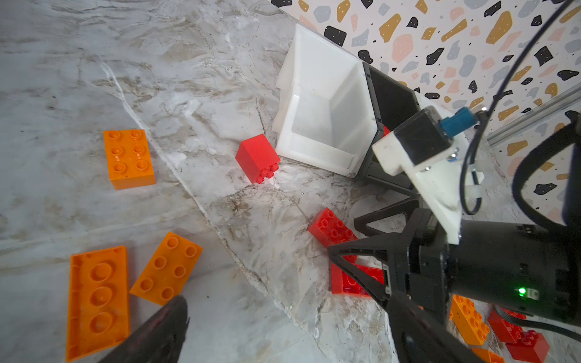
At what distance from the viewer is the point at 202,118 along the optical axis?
255mm

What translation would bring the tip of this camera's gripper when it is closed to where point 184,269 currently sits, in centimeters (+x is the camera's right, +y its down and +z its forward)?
(-8.2, 0.8, 7.1)

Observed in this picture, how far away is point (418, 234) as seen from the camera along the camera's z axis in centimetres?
15.7

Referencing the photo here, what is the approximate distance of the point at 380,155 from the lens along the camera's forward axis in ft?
0.54

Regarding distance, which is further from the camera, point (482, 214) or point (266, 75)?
point (482, 214)

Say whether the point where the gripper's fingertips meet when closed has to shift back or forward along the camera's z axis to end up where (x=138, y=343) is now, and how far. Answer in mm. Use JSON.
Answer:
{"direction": "back", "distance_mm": 28}

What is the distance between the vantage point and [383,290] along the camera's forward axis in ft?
0.59

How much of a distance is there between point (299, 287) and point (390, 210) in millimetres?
129

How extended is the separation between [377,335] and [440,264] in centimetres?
15.0

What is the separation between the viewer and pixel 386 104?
387mm

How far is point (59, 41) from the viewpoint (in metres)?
0.22

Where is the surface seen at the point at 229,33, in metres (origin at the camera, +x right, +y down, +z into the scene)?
(-0.096, -0.250, 0.343)

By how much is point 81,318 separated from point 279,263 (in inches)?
6.17

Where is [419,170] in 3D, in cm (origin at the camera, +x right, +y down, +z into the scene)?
(9.8, -1.5, 15.1)

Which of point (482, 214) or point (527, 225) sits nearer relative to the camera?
point (527, 225)

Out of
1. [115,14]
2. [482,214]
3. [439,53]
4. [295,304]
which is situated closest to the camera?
[295,304]

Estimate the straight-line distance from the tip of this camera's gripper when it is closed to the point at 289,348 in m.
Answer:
0.13

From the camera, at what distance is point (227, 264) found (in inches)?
7.89

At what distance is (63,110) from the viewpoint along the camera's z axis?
0.20 meters

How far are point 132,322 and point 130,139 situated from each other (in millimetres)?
147

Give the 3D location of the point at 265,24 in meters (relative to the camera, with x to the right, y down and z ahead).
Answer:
(-0.042, -0.309, 0.403)

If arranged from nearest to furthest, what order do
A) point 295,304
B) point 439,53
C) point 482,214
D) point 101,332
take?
1. point 101,332
2. point 295,304
3. point 482,214
4. point 439,53

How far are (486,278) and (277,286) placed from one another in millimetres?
167

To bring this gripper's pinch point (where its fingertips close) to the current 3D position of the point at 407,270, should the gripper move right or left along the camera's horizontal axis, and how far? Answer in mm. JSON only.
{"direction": "right", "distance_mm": 88}

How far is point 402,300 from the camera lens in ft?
0.28

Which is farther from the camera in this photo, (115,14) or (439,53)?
(439,53)

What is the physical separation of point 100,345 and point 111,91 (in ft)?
0.74
